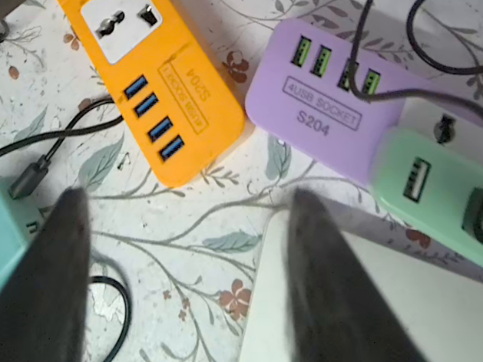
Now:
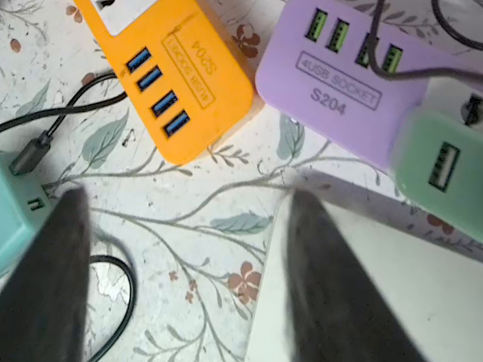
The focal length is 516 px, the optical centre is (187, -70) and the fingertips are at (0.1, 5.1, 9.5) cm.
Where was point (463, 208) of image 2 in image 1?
[434, 217]
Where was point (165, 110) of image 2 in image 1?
[161, 135]
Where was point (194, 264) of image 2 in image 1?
[187, 283]
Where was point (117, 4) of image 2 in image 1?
[115, 34]
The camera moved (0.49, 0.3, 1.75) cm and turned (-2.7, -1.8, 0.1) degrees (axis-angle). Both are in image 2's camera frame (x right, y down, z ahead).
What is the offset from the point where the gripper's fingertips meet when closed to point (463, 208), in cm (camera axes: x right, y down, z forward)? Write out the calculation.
Same point in image 1: (434, 217)
Lens distortion: small, but non-square pixels can throw off triangulation
Depth by eye ≈ 14.7 cm
Right of the camera ≈ 7.9 cm
Down from the camera ≈ 7.4 cm
Offset = (right, down, depth) - fingertips = (7.9, 7.4, 14.7) - (0.1, 5.1, 9.5) = (7.8, 2.3, 5.2) cm
Would closing now pinch that exact spot? no
